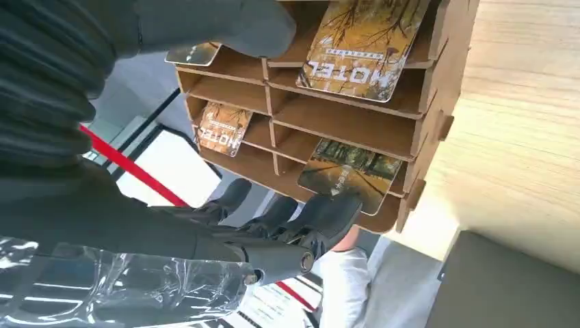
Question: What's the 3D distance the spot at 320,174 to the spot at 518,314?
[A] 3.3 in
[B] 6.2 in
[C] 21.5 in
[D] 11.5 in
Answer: [D]

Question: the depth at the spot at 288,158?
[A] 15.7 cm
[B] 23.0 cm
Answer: [B]

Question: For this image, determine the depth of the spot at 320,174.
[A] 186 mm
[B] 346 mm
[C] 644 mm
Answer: [A]

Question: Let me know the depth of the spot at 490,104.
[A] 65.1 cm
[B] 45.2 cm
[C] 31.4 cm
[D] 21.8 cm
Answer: [D]

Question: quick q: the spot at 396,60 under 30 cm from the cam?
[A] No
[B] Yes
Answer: [B]

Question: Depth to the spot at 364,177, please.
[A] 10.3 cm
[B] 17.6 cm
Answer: [B]

